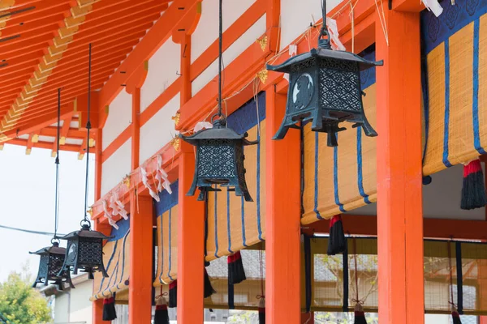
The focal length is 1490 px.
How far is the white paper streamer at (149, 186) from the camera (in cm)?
1544.7
